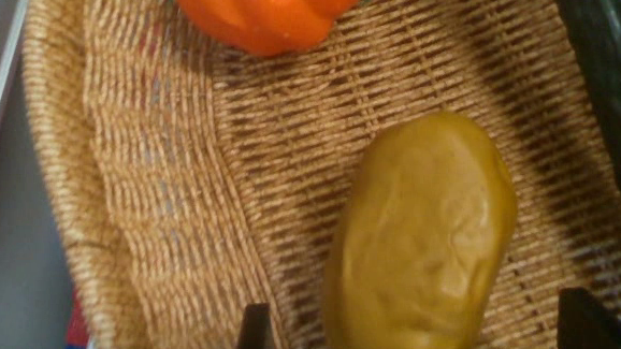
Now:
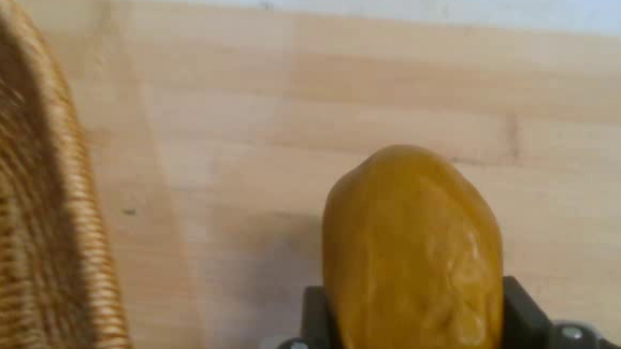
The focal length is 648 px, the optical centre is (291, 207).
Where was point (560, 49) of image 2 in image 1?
out of view
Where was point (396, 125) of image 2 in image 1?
out of view
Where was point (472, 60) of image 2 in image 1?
out of view
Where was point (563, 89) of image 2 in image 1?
out of view
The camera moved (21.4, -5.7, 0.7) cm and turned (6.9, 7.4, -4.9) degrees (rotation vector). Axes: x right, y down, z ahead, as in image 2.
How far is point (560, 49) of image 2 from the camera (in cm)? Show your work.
Match in image 1: out of view, so can't triangulate
Depth by eye ≈ 27.8 cm
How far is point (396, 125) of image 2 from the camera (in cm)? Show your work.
Match in image 1: out of view, so can't triangulate
Depth by eye ≈ 26.9 cm
